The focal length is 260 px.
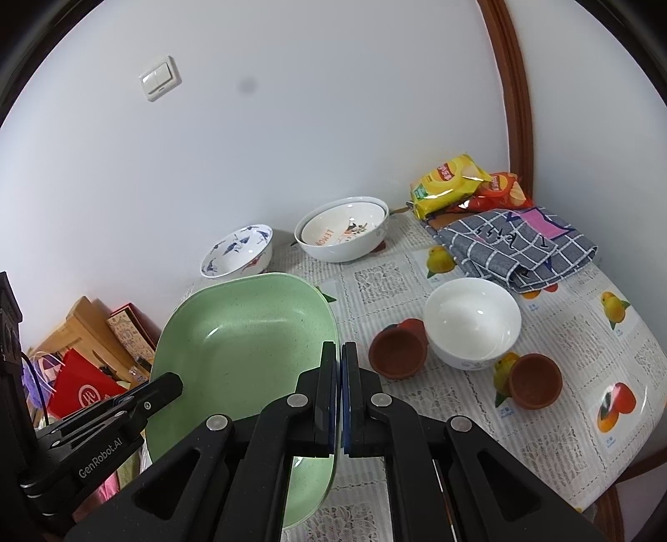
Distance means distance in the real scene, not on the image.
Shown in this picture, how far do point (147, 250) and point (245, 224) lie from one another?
315 mm

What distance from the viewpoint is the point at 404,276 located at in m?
0.427

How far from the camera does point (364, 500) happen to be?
0.645 ft

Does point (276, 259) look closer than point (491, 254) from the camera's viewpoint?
No

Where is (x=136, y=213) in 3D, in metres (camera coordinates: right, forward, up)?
(-0.531, 0.503, 0.187)

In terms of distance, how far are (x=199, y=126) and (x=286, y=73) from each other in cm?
21.9

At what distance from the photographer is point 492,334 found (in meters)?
0.287

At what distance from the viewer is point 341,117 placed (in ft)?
1.531

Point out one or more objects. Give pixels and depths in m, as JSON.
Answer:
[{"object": "plain white bowl", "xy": [473, 321], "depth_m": 0.310}, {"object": "plate", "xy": [246, 355], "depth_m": 0.178}, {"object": "folded checked cloth", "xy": [517, 246], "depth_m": 0.360}]

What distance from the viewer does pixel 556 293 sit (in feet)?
0.973

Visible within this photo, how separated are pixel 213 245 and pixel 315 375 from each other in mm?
610

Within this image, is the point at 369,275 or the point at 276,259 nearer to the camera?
the point at 369,275

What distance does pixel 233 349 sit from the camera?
0.181 metres

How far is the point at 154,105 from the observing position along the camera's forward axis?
1.154 feet

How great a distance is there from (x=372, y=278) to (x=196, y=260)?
47.9 centimetres

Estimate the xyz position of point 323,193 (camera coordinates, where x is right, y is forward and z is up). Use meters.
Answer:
(-0.035, 0.568, 0.211)

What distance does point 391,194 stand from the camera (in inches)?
23.21

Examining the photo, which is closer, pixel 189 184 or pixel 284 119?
pixel 284 119
